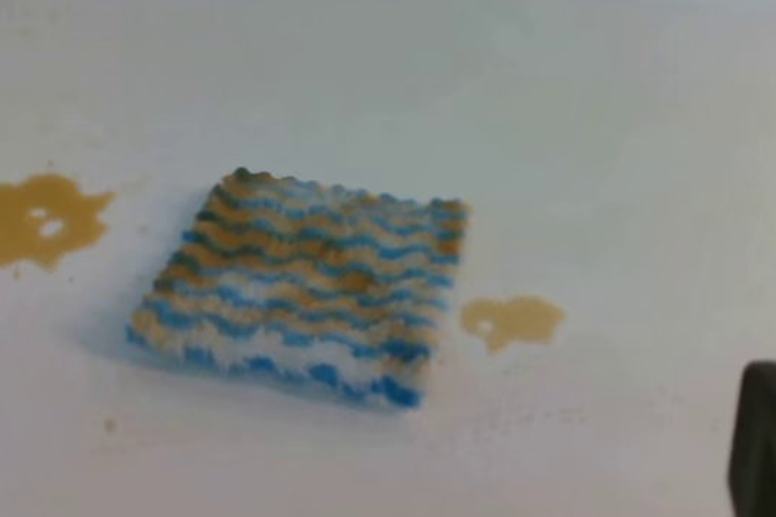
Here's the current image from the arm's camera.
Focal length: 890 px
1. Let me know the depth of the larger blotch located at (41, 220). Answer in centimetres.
It's 34.7 centimetres away.
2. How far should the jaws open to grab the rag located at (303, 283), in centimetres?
Maybe 10.3 centimetres.
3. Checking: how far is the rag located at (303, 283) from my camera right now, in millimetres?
Estimated at 330 millimetres.
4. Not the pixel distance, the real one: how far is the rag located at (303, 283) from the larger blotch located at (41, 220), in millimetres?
Straight line: 107 millimetres.
